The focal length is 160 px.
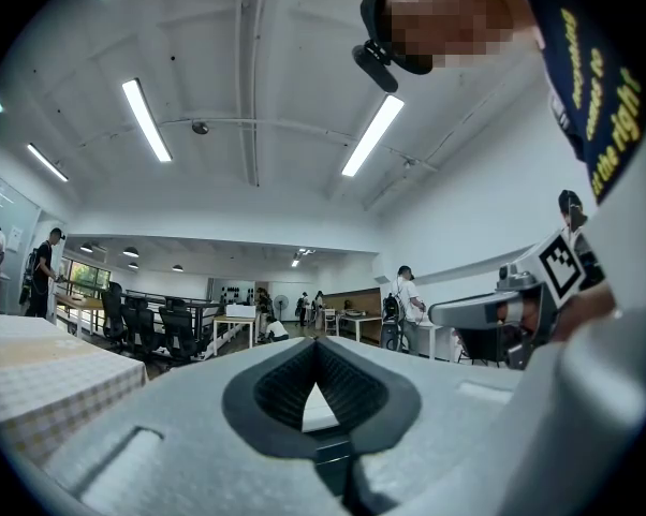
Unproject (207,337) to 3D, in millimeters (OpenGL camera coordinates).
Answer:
(-1691, -1179, -1922)

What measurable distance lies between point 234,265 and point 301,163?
12.380ft

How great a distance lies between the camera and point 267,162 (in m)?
2.546

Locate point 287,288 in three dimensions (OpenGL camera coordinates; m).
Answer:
(-1.187, -0.998, -5.214)

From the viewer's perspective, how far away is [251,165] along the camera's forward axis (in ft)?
8.378

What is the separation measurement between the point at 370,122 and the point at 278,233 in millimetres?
2274

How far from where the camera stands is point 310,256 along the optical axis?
214.03 inches

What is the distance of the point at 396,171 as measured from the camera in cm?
257.9

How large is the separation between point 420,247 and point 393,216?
0.978 metres

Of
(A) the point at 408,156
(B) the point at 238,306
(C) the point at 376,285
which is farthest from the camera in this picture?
(C) the point at 376,285

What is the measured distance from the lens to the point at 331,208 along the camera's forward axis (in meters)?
3.434

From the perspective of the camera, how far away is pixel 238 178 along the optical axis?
9.722 feet

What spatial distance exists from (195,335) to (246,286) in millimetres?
2711

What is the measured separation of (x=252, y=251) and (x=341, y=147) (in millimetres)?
4031

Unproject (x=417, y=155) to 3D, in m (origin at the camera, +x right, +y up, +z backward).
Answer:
(1.582, 1.700, -2.216)

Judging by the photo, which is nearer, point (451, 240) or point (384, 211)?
point (451, 240)

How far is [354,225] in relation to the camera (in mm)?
3496

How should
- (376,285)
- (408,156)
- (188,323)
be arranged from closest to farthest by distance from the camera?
(188,323) → (408,156) → (376,285)

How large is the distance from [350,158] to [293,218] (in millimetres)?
1628

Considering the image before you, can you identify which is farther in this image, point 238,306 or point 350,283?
point 350,283

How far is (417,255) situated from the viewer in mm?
2742

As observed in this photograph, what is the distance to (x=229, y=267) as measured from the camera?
4717 mm

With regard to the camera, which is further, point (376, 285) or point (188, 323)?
point (376, 285)
